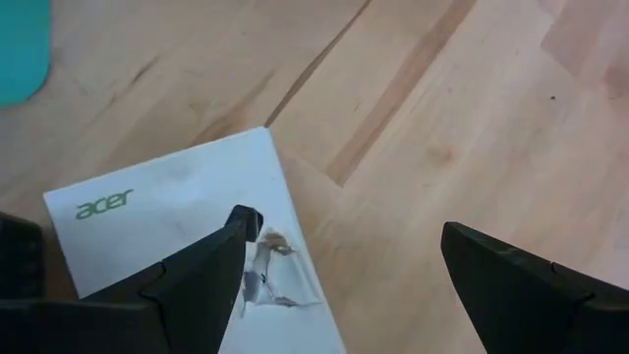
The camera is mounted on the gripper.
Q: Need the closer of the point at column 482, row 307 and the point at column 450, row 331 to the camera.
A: the point at column 482, row 307
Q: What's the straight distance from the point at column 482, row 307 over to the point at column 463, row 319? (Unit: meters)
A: 0.091 meters
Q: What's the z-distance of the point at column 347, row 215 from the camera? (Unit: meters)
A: 0.156 meters
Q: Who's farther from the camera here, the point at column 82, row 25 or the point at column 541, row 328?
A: the point at column 82, row 25
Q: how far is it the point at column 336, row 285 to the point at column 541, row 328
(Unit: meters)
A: 0.091 meters
